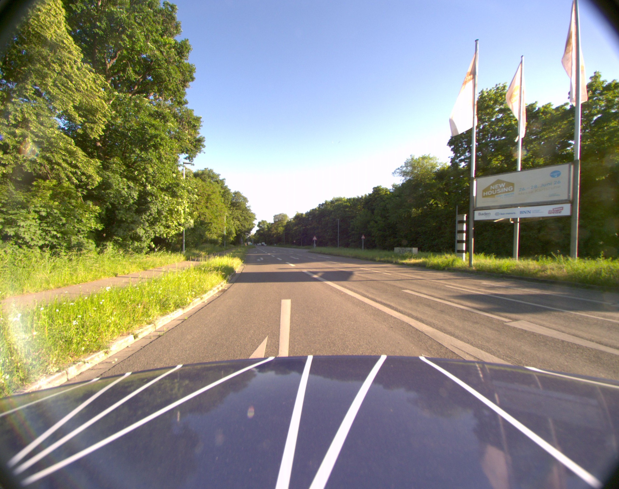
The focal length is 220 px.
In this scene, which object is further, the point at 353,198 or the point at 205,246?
the point at 353,198

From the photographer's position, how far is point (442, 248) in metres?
30.4

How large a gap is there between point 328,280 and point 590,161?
2597 cm

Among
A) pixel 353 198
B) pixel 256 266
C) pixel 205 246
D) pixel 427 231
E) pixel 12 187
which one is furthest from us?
pixel 353 198

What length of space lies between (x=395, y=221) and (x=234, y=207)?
52911 mm

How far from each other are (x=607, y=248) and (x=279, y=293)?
28716 millimetres

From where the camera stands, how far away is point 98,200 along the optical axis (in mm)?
11737

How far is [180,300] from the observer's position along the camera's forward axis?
5.78m

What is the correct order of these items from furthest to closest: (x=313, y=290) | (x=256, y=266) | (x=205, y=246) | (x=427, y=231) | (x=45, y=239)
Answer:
(x=205, y=246), (x=427, y=231), (x=256, y=266), (x=45, y=239), (x=313, y=290)

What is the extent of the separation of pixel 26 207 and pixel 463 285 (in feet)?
56.1

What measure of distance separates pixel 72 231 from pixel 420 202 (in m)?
38.2

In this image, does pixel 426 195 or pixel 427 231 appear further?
pixel 426 195

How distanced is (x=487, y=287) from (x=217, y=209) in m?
56.9

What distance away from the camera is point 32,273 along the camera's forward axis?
23.8 feet

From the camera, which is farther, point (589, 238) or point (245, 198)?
point (245, 198)

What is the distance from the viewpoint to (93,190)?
458 inches

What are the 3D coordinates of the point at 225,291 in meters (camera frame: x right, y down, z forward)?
(-3.21, 1.66, 8.17)

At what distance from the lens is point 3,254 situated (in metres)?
6.70

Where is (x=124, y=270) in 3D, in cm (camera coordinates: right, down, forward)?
(-879, 109, 1025)

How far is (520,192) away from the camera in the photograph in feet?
31.3

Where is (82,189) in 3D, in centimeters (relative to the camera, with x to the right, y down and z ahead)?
(-1198, -299, 1139)

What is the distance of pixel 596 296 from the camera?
250 inches

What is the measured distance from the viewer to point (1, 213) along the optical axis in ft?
27.9
